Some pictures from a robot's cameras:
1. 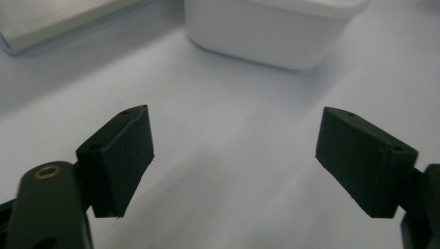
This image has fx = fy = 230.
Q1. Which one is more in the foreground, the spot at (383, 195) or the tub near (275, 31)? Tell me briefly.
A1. the spot at (383, 195)

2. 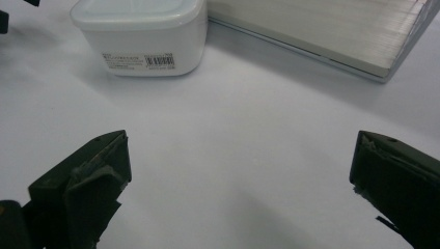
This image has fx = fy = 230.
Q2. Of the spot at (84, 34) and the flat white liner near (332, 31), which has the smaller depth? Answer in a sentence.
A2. It's the spot at (84, 34).

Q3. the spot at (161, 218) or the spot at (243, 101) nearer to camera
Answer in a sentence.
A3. Pretty sure it's the spot at (161, 218).

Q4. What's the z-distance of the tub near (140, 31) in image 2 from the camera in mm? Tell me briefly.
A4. 185mm or so.

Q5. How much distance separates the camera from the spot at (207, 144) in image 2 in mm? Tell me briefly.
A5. Around 179mm.

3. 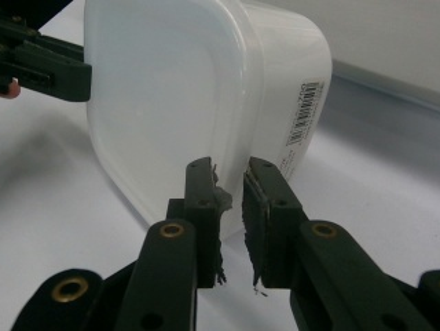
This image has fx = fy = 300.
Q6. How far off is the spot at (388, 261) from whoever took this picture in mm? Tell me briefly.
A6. Roughly 151mm from the viewpoint.

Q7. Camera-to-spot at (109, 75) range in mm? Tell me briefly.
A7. 169mm or so.

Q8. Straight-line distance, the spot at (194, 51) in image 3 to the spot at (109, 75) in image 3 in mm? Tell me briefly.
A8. Roughly 85mm in a straight line.

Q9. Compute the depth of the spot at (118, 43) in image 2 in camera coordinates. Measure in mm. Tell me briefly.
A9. Estimated at 195mm.

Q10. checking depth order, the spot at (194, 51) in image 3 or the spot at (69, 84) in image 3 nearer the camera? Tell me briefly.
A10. Closer: the spot at (194, 51) in image 3

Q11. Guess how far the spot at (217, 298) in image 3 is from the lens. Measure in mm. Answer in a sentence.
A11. I'd say 166mm.

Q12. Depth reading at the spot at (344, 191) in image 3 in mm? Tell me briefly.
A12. Around 174mm.

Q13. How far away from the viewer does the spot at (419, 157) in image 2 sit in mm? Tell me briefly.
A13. 68mm or so.

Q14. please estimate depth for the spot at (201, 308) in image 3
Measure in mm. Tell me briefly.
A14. Roughly 166mm from the viewpoint.

